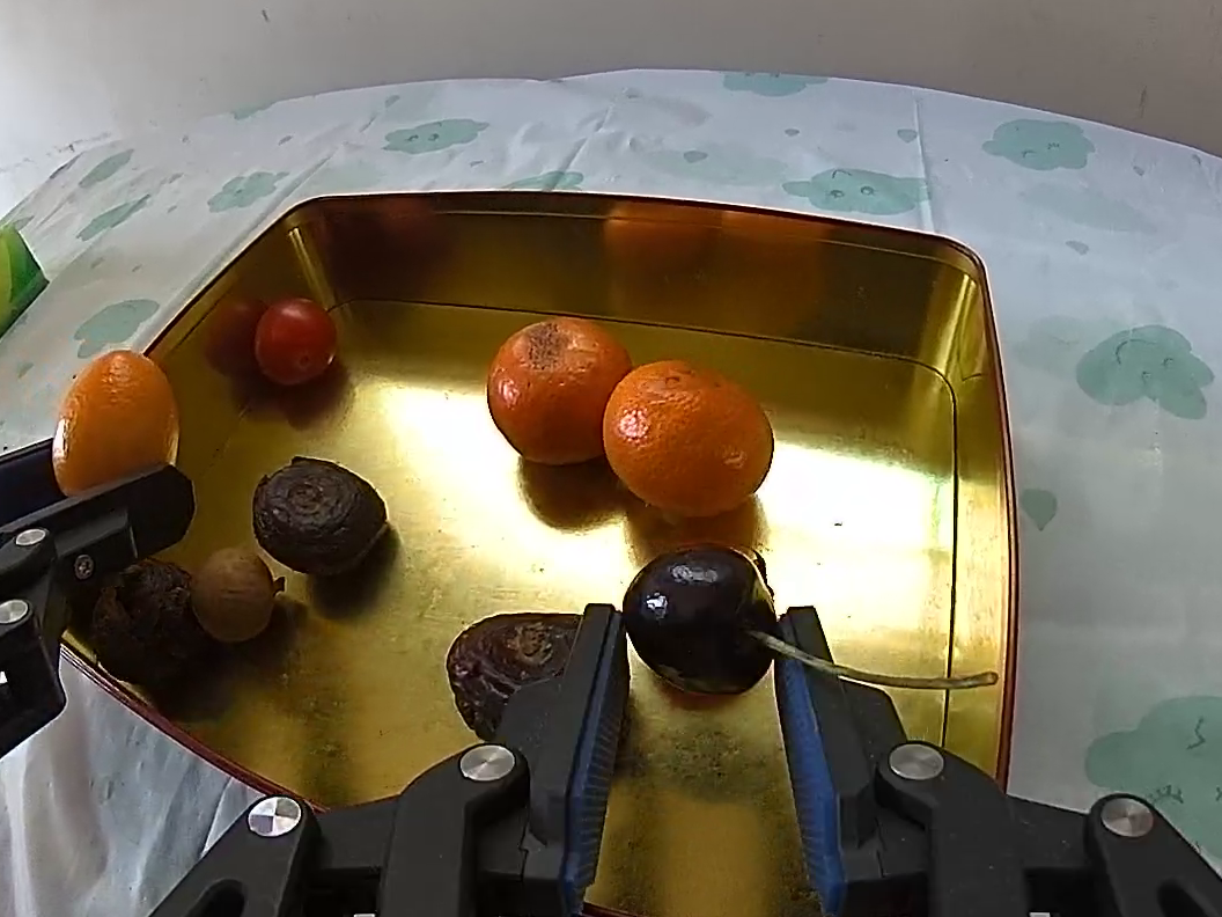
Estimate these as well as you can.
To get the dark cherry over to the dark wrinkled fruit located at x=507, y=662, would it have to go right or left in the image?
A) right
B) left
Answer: B) left
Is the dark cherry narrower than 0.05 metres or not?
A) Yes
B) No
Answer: A) Yes
